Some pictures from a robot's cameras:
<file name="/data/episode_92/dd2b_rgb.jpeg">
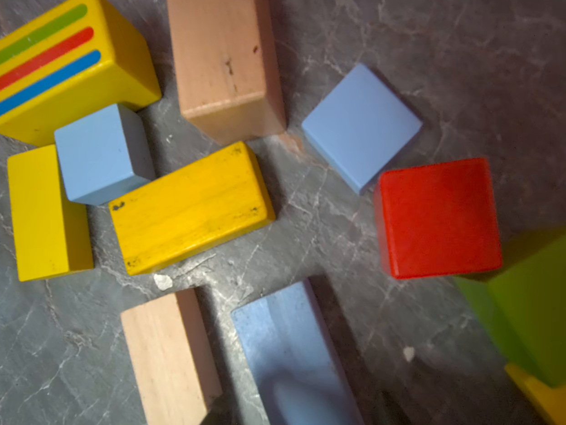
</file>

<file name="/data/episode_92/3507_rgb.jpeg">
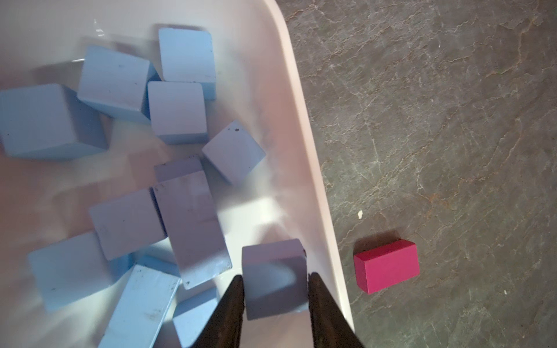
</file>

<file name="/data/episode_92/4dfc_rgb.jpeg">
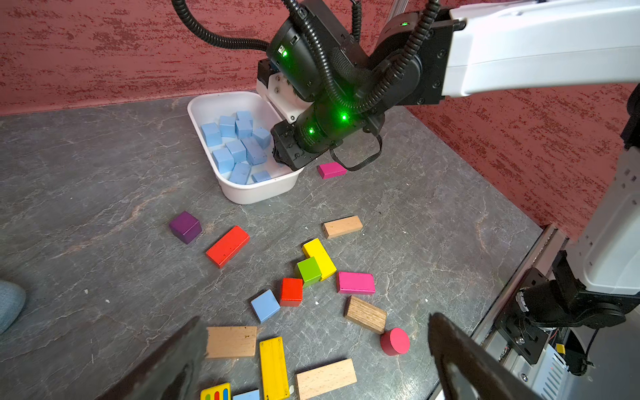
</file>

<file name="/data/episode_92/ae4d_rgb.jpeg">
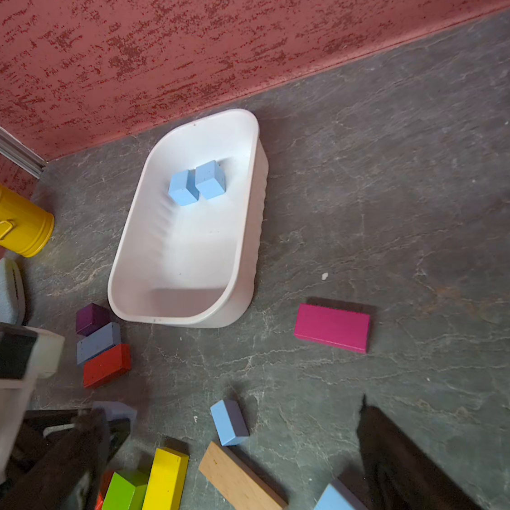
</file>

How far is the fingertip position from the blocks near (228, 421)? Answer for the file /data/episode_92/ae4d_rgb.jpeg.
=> about 7.1 inches
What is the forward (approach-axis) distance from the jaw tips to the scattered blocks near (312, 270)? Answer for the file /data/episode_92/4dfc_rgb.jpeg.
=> about 7.6 inches
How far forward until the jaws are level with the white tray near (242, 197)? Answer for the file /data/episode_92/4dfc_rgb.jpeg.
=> about 11.0 inches
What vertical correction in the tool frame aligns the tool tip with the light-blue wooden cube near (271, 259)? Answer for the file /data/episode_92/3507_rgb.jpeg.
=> 0.6 inches up
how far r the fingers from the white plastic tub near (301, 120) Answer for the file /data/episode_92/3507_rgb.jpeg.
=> about 3.1 inches
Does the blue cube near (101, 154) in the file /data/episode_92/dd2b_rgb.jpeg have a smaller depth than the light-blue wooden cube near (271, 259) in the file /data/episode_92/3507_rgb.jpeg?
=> no
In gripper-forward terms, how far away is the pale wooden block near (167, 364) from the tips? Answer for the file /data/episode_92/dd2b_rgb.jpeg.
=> about 0.7 inches
